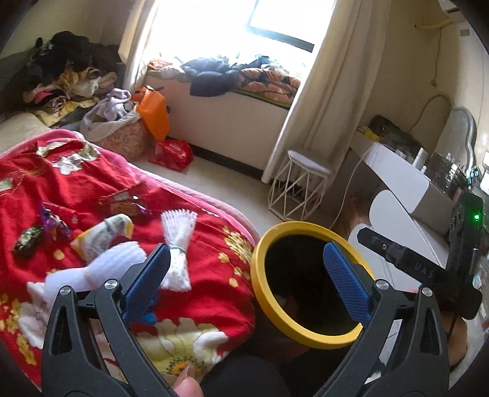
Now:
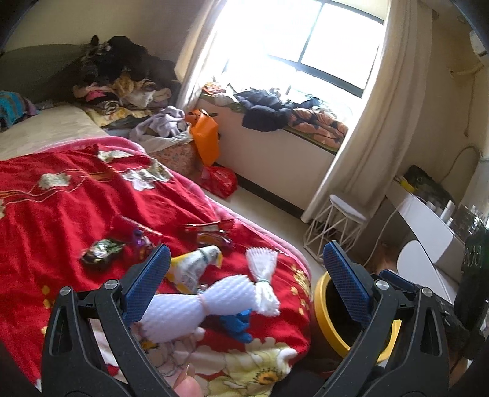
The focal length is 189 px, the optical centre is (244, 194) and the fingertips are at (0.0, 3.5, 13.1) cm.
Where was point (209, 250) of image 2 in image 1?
[114, 219]
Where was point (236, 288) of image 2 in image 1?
[119, 257]
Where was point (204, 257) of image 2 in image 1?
[108, 227]
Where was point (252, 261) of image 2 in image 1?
[165, 226]
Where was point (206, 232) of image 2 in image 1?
[119, 202]
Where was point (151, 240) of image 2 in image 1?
[62, 218]
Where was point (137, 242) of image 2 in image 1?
[46, 222]
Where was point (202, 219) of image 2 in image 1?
[118, 189]
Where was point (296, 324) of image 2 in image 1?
[229, 299]
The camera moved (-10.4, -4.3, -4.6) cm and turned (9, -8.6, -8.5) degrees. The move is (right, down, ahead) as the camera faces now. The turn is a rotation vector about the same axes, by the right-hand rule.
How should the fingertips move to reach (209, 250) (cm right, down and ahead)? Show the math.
In image 1: (114, 219)
Lens distortion: too large to triangulate
Depth ≈ 28.9 cm
Right of the camera ≈ -5.5 cm
Down from the camera ≈ 9.0 cm
Offset = (right, down, depth) - fingertips = (-5.5, 9.0, 28.9) - (0.0, 3.5, 13.1) = (-5.5, 5.5, 15.8) cm
Would the fingertips close on that exact spot? no
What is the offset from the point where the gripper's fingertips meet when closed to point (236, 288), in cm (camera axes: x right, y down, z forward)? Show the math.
In image 1: (119, 257)
Lens distortion: too large to triangulate
Depth ≈ 20.7 cm
Right of the camera ≈ -1.0 cm
Down from the camera ≈ 11.4 cm
Offset = (right, down, depth) - fingertips = (-1.0, 11.4, 20.7) - (0.0, 3.5, 13.1) = (-1.0, 7.9, 7.6) cm
Would the fingertips close on that exact spot? no
